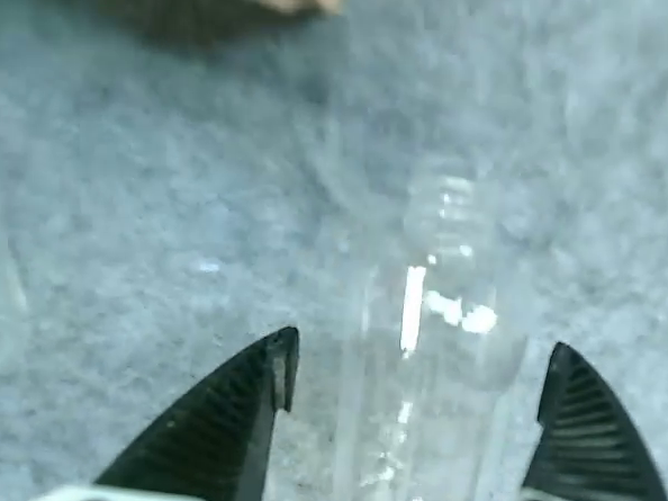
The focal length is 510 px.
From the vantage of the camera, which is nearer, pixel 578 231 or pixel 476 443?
pixel 578 231

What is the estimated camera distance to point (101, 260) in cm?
13.8

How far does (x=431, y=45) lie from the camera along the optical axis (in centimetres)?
11.1

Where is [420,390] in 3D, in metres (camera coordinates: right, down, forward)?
(0.025, 0.040, 0.144)

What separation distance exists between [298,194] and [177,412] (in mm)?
59

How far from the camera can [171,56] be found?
11.6cm

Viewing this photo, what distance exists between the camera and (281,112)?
119 mm

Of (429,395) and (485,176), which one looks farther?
(429,395)

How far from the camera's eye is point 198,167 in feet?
0.416

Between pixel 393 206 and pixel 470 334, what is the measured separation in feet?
0.142

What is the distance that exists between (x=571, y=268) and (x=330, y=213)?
0.065m

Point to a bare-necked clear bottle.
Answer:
(433, 319)

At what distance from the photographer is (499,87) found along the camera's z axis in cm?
11.4

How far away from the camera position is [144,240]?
0.444ft

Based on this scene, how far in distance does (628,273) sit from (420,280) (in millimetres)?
54

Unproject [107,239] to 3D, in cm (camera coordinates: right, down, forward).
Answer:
(-6.0, -0.3, 13.6)

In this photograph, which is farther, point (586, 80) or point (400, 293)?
point (400, 293)

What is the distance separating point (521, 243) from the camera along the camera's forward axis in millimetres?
129
